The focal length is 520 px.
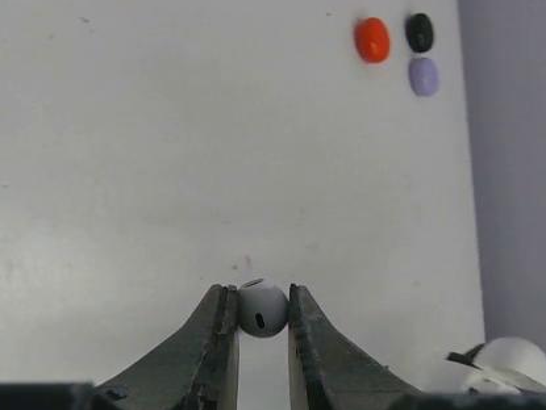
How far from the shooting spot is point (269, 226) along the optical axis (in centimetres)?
44.8

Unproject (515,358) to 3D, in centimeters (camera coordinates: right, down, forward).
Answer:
(10.2, 6.5, 21.6)

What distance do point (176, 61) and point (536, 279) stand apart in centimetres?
64.2

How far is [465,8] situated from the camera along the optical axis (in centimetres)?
82.0

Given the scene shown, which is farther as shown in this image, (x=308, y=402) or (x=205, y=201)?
(x=205, y=201)

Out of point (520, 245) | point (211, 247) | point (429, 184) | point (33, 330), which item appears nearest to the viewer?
point (33, 330)

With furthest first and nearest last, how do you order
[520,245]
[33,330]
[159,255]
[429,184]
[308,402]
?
[520,245], [429,184], [159,255], [33,330], [308,402]

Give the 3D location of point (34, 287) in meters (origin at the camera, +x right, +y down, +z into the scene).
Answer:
(-0.140, 0.048, 0.297)

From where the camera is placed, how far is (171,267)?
37.0 cm

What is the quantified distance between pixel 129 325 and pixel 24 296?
0.073 metres

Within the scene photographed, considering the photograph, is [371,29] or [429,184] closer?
[371,29]

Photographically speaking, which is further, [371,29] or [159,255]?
[371,29]

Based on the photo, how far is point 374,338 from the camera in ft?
1.828

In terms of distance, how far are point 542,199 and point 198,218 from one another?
1.921 feet

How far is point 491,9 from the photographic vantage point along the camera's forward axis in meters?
0.795

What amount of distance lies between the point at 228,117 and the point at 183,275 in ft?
0.439

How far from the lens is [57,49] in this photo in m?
0.321

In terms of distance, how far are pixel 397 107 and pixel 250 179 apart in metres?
0.275

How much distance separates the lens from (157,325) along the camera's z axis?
356 mm

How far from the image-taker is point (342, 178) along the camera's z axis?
0.534 m

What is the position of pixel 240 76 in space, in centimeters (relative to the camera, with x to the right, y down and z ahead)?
(-2.8, -10.7, 43.6)

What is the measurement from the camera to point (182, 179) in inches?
15.09

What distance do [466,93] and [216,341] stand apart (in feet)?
2.686
